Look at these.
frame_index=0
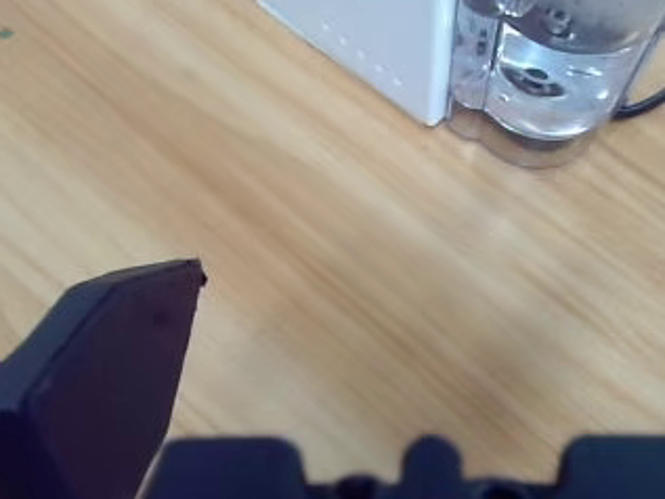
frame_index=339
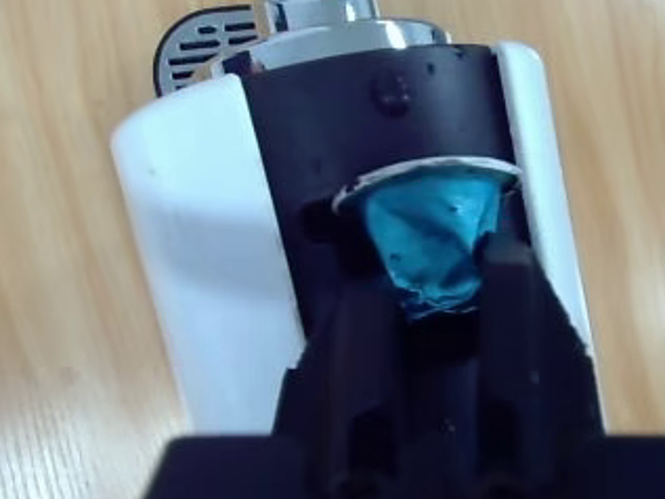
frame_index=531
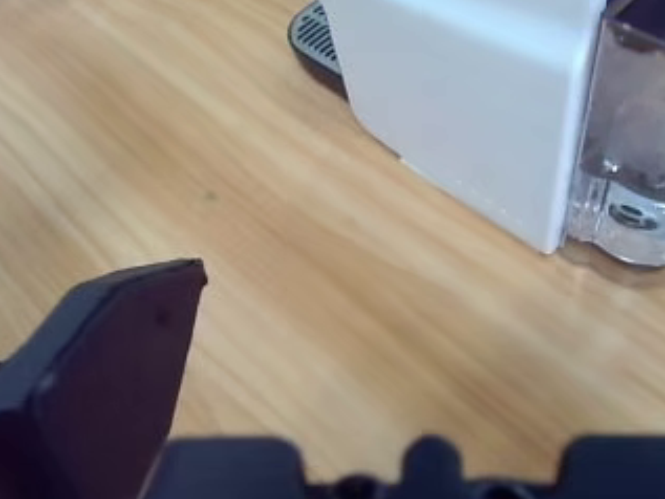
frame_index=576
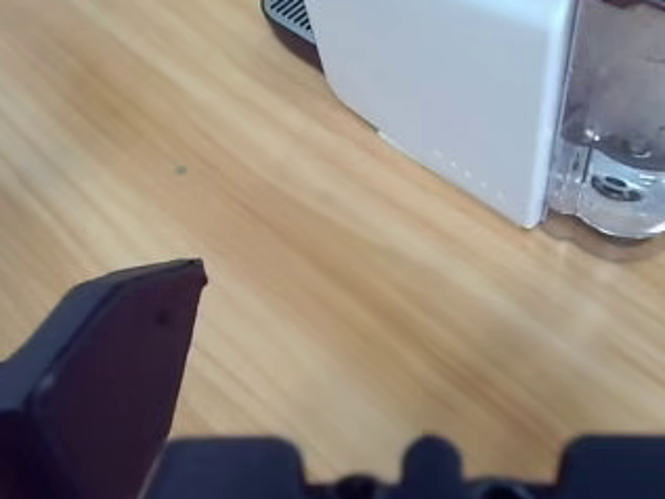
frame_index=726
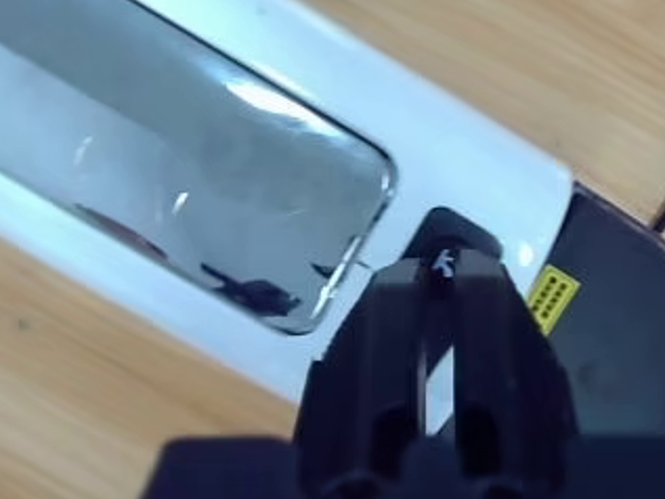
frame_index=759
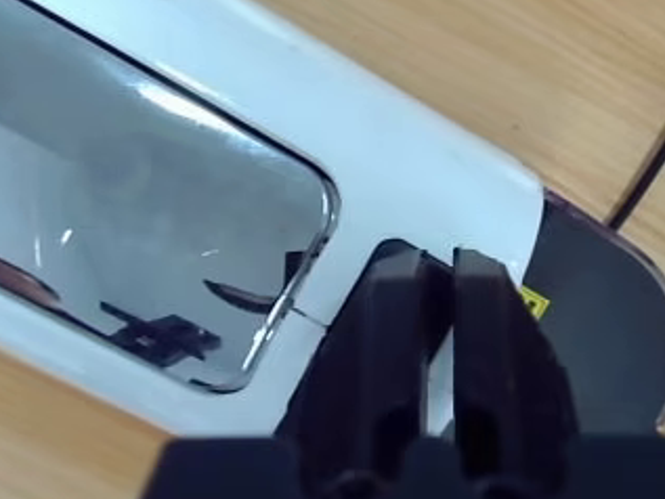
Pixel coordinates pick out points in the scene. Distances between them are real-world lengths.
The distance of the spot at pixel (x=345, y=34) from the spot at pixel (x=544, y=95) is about 109 millimeters.
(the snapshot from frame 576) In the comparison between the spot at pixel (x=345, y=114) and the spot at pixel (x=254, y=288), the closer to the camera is the spot at pixel (x=254, y=288).
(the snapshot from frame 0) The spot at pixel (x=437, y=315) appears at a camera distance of 275 millimeters.
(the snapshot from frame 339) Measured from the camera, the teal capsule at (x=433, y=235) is 106 millimeters away.
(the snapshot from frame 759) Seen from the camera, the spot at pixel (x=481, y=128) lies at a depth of 329 millimeters.
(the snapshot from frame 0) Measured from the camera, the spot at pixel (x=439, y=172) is 305 millimeters away.
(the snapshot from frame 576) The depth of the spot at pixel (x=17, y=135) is 477 millimeters.
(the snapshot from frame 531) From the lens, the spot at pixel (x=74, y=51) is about 555 millimeters away.
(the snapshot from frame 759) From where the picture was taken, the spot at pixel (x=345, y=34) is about 331 millimeters away.
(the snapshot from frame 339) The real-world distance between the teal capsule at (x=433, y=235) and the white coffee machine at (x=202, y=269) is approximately 45 millimeters.
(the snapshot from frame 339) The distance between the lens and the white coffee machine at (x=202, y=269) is 123 millimeters.
